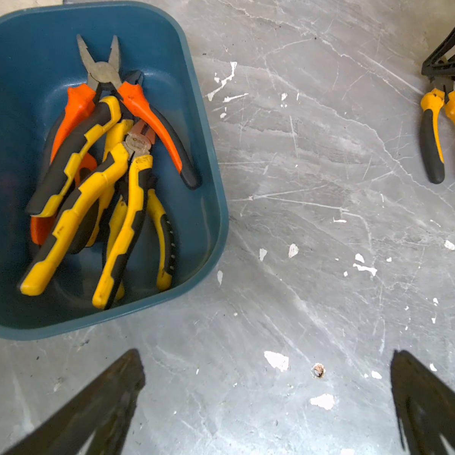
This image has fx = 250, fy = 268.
Suppose someone pokes the black-and-yellow handle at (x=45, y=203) so it slides left in the picture; does it go away from the centre or toward the centre of the frame?
[A] away from the centre
[B] toward the centre
[A] away from the centre
Suppose the image is mirrored so that its left and right trade places. Is the dark teal storage box at (x=22, y=63) then on the right or left side?
[A] right
[B] left
[A] right
To slip past the dark teal storage box at (x=22, y=63) without contact, should the gripper travel along the left or right part of the frame?
[A] right
[B] left
[A] right
